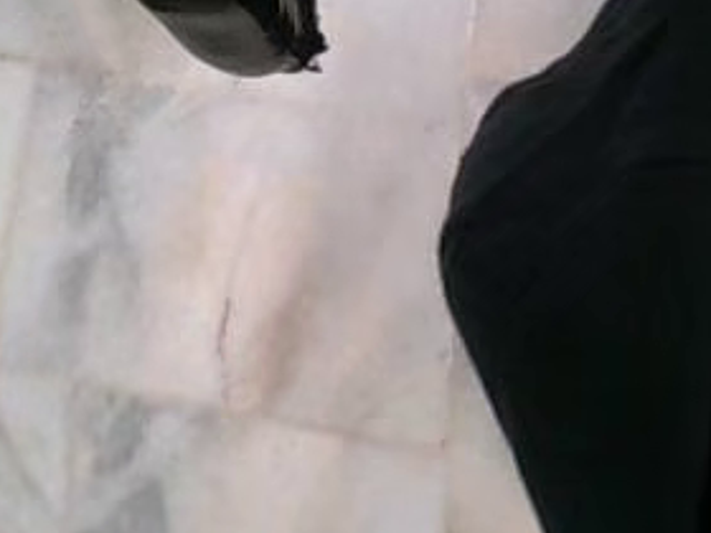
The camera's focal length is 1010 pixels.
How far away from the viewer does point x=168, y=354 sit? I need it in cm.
92.7cm
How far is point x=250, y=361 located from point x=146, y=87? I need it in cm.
24.8cm
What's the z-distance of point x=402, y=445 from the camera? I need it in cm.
87.4cm
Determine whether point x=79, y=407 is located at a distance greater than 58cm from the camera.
yes
